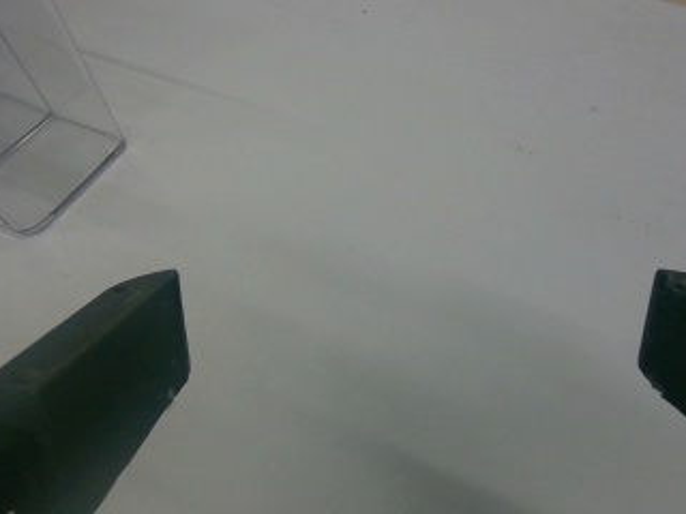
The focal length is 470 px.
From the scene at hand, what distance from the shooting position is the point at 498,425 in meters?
0.143

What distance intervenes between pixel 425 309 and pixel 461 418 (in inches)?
1.54

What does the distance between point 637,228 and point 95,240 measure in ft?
0.706

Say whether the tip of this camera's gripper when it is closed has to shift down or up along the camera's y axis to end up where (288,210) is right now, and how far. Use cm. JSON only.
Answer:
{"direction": "up", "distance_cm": 2.5}

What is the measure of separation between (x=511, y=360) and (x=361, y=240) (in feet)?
0.230

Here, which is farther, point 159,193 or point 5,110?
point 5,110

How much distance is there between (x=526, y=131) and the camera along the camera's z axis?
0.702 feet

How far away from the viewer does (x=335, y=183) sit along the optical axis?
0.198m

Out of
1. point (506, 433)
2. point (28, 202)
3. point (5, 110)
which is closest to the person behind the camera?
point (506, 433)

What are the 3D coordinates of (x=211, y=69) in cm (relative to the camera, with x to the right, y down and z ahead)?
(-6.8, -9.7, 24.3)

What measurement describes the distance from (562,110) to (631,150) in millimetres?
38

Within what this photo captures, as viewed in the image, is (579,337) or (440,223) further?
(440,223)

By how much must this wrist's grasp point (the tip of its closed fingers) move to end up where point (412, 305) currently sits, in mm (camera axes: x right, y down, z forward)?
(10, 11, 54)

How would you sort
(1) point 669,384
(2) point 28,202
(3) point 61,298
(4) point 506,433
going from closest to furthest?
1. (1) point 669,384
2. (4) point 506,433
3. (3) point 61,298
4. (2) point 28,202

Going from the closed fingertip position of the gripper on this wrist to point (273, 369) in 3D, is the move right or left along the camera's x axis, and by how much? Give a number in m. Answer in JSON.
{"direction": "left", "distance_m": 0.038}

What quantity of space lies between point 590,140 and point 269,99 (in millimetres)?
154

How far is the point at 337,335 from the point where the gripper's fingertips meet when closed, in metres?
0.055

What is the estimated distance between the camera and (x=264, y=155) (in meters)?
0.208

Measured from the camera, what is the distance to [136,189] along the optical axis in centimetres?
19.8

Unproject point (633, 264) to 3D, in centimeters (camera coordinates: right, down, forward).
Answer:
(11.3, 0.3, 17.4)

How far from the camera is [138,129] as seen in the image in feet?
0.718

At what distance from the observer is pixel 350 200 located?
0.193 metres

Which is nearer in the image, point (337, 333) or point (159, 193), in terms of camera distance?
point (337, 333)

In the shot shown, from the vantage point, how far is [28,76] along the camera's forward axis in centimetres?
22.9

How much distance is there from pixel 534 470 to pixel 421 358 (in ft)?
0.154

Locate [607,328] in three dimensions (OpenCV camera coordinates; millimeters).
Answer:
(94, 25, 159)

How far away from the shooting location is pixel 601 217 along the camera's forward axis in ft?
0.611
